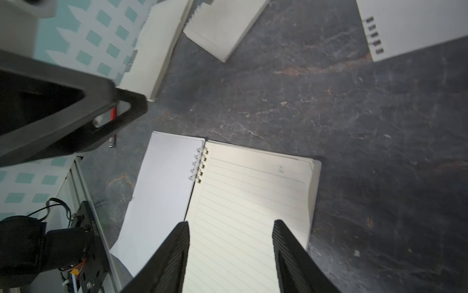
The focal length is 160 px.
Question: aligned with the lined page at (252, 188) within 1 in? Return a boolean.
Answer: False

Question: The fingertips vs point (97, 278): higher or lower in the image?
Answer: Higher

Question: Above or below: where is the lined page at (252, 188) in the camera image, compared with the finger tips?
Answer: Above

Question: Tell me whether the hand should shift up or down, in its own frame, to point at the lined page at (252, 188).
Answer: Down

